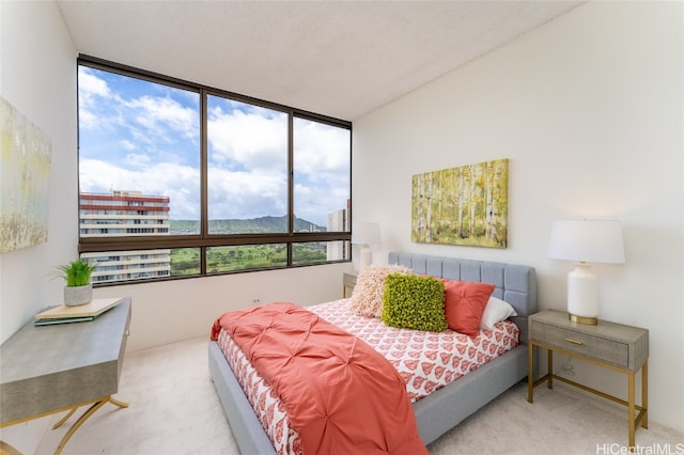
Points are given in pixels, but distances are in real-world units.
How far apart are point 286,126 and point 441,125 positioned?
2.01m

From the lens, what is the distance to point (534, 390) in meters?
2.30

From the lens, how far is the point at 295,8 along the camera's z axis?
7.09ft

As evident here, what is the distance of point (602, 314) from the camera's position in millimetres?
2133

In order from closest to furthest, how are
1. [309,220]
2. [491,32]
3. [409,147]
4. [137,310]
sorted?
[491,32] < [137,310] < [409,147] < [309,220]

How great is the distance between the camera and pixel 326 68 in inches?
118

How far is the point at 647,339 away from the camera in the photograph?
190 cm

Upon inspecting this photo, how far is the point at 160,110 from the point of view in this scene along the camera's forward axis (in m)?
3.19

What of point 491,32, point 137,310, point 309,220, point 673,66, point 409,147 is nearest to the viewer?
point 673,66

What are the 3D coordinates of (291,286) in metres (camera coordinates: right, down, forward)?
(-0.68, 0.80, 4.00)

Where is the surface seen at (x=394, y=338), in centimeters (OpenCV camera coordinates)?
(37, 77, 206)

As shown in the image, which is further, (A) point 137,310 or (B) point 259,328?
(A) point 137,310

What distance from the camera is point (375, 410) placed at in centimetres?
134

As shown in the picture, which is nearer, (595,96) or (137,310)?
(595,96)

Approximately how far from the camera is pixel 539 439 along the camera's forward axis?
5.83 feet

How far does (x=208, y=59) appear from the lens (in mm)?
2812

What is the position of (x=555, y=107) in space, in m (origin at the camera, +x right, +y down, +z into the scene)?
(1.69, -0.95, 2.35)

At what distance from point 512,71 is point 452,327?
226cm

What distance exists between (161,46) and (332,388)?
307 cm

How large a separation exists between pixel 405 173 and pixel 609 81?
196cm

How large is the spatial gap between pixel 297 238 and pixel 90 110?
100 inches

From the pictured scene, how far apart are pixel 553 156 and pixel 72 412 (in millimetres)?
3783
